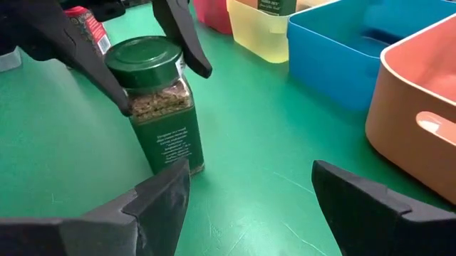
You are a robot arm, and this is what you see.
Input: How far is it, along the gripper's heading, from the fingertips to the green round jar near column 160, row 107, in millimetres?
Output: I'd say 37 millimetres.
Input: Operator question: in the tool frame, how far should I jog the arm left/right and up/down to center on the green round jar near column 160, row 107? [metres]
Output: Go 0.053 metres left and 0.020 metres up.
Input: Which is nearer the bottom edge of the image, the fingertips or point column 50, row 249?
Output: Point column 50, row 249 is nearer the bottom of the image than the fingertips.
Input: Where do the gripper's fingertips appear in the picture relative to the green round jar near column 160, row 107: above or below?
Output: In the picture, the gripper's fingertips are below the green round jar near column 160, row 107.
